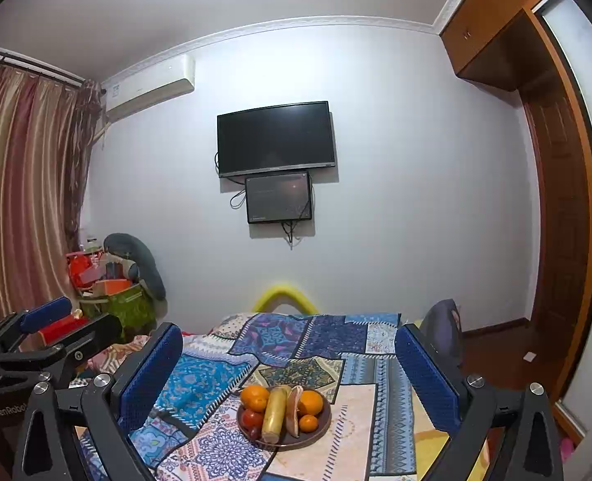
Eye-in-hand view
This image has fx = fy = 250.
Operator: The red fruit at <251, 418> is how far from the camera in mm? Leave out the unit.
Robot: 386
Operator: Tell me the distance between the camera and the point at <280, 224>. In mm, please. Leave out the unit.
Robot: 1595
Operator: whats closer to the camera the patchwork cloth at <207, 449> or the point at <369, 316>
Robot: patchwork cloth at <207, 449>
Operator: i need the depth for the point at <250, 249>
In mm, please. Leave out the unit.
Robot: 1627
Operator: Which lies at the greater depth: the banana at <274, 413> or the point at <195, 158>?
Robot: point at <195, 158>
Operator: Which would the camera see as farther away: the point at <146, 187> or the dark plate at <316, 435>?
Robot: point at <146, 187>
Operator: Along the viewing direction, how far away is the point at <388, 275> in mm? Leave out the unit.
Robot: 1560
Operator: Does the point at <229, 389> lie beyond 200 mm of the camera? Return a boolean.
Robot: True
